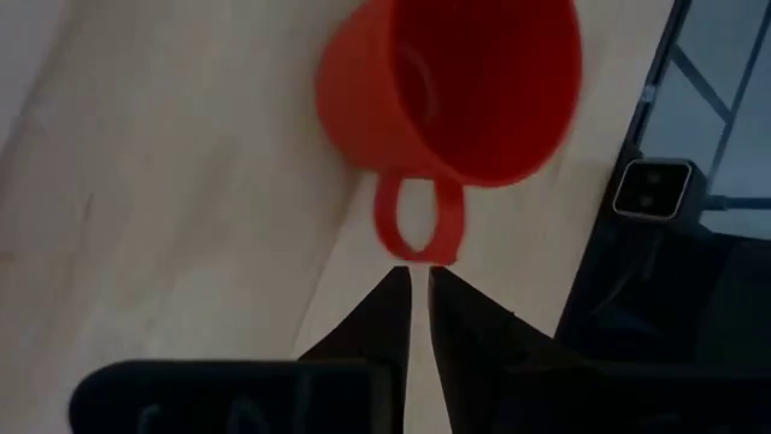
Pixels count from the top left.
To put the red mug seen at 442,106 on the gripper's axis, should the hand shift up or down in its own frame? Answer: Up.
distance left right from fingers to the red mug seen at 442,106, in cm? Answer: 1.7cm to the right.
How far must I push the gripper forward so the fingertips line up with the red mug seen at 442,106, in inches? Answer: ~4.3in.
